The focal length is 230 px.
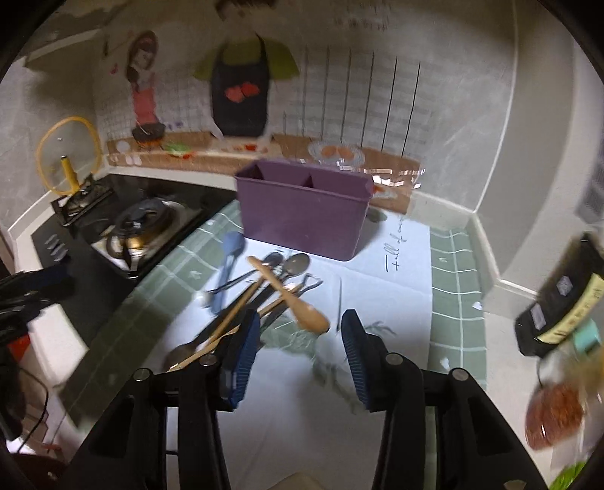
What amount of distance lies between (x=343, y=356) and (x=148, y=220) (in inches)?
14.91

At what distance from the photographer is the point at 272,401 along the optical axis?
7.66 inches

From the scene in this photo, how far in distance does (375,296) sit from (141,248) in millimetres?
379

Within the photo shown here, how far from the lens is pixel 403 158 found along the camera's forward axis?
1.257ft

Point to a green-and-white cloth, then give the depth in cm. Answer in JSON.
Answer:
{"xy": [396, 294], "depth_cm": 29.7}

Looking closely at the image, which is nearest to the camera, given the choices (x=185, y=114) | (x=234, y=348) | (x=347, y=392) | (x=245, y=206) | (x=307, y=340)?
(x=234, y=348)

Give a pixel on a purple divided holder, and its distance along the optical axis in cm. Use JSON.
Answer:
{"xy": [302, 211], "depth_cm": 30.3}

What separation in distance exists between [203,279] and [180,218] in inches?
6.52

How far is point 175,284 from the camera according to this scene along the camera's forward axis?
0.935 ft

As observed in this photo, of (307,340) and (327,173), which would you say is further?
(327,173)

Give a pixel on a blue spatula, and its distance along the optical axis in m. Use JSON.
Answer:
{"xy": [227, 264], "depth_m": 0.327}

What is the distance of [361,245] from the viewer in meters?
0.368

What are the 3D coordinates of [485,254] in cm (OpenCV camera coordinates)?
(30.1, -0.2, 29.2)

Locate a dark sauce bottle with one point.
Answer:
[559, 302]

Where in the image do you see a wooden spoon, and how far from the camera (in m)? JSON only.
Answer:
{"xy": [291, 298], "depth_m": 0.282}

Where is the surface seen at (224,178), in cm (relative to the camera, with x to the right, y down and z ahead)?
(-19.2, -19.5, 53.6)

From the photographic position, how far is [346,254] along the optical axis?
1.088ft

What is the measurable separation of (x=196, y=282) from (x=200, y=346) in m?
0.099

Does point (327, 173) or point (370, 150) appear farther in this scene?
point (370, 150)

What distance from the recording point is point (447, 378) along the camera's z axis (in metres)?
0.063

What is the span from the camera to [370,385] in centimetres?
6.5

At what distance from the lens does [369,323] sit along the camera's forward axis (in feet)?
0.870
